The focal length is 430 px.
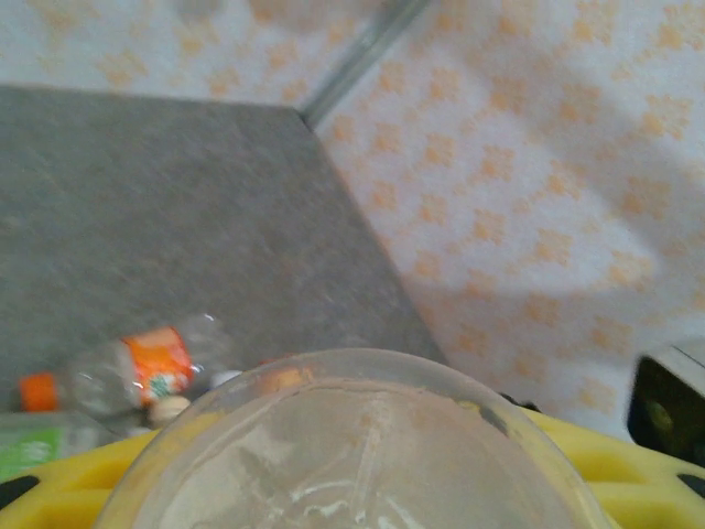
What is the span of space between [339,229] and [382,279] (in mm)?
103

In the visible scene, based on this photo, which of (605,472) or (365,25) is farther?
(365,25)

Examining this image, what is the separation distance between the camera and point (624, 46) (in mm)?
503

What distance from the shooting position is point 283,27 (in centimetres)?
56.8

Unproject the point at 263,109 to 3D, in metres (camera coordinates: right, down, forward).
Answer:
(-0.134, -0.250, 0.693)

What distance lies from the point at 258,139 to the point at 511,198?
1.251 ft

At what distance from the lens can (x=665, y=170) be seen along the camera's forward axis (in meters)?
0.505

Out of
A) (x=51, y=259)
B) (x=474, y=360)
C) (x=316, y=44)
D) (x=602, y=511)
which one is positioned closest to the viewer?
(x=602, y=511)

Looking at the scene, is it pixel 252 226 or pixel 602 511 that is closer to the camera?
pixel 602 511

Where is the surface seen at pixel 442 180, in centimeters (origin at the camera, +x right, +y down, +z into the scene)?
(14.9, -13.3, 67.7)

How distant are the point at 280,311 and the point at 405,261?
11.73 inches

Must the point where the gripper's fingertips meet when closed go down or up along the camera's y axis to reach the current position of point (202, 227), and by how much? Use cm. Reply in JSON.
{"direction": "up", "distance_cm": 7.9}

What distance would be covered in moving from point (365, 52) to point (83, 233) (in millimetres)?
492

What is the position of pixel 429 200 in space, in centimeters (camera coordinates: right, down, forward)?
(13.2, -10.5, 69.7)

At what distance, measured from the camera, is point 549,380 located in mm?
641

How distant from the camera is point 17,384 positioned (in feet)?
1.056

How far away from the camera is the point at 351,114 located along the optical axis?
2.454ft

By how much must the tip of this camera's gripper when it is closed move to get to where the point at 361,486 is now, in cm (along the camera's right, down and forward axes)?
(0.1, 0.2, -2.3)

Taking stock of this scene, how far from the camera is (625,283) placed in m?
0.556

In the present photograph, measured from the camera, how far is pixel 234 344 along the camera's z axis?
45.7 cm

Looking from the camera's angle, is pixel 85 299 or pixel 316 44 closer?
pixel 85 299

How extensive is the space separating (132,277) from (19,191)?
0.401 ft

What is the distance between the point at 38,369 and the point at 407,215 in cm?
54.6

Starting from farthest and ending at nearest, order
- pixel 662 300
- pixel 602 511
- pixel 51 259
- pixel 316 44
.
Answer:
pixel 316 44
pixel 662 300
pixel 51 259
pixel 602 511

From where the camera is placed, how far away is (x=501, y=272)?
0.651 meters

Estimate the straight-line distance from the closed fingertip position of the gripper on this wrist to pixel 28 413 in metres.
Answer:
0.285

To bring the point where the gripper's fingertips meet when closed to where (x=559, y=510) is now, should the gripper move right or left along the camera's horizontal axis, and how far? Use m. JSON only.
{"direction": "right", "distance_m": 0.026}
